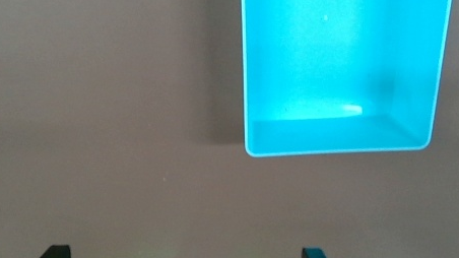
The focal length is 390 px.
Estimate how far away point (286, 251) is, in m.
0.69
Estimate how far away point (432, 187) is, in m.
0.65
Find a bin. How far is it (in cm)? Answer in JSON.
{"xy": [345, 21], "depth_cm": 55.9}
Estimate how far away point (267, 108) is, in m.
0.60
